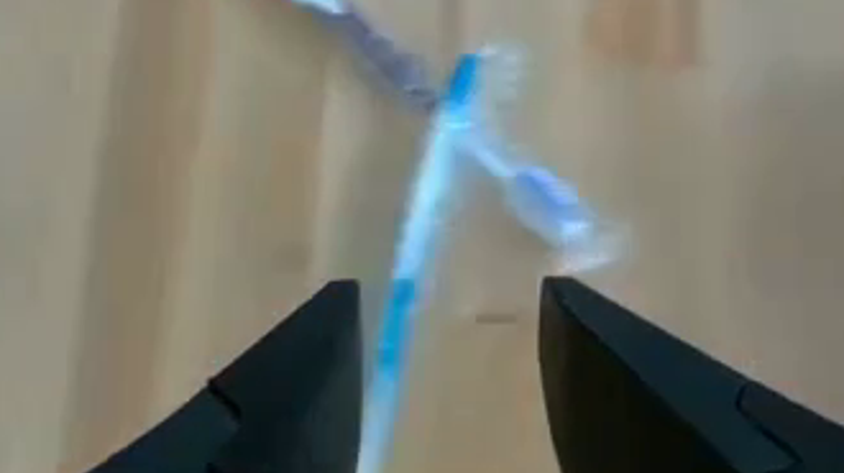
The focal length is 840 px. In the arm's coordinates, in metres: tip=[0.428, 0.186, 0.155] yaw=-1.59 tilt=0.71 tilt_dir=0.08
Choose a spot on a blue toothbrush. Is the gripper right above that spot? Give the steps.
Blue toothbrush: at (413, 249)
Going straight down, the gripper lands at: (467, 417)
Gap right in the picture ≈ -0.016 m
Gap up in the picture ≈ 0.052 m
Picture right, in the arm's axes = (cos(yaw), sin(yaw)) = (cos(-1.59), sin(-1.59)) = (-0.019, -1.000)
Picture up, in the arm's axes = (-sin(yaw), cos(yaw)) = (1.000, -0.019)
Move = gap right × picture right + gap up × picture up = -0.016 × (-0.019, -1.000) + 0.052 × (1.000, -0.019) = (0.052, 0.015) m
Goal = tip + move = (0.428, 0.186) + (0.052, 0.015) = (0.480, 0.201) m
Length of the move = √(0.052² + 0.015²) = 0.054 m
Lined up (within 0.02 m)? 0.054 ≥ 0.02, so no
